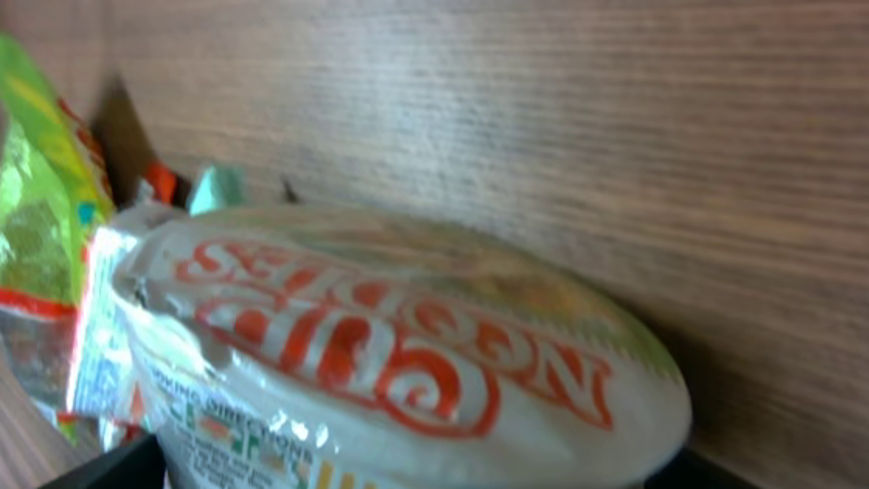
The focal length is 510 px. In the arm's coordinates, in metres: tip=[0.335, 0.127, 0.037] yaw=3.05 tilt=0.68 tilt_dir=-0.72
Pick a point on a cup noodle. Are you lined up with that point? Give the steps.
Cup noodle: pixel (411, 398)
Going straight down, the gripper lands at: (403, 463)
Gap right in the image ~ 0.012 m
Gap up in the image ~ 0.018 m
Image right, in the arm's axes = (cos(yaw), sin(yaw)) = (cos(3.05), sin(3.05)) = (-0.996, 0.091)
Image up, in the arm's axes = (-sin(yaw), cos(yaw)) = (-0.091, -0.996)
Move = gap right * image right + gap up * image up = 0.012 * (-0.996, 0.091) + 0.018 * (-0.091, -0.996) = (-0.014, -0.017) m
Goal = tip + move = (0.335, 0.127) + (-0.014, -0.017) = (0.321, 0.110) m
Length of the move = sqrt((-0.014)**2 + (-0.017)**2) = 0.022 m
Lined up (within 0.02 m)? 0.022 >= 0.02, so no
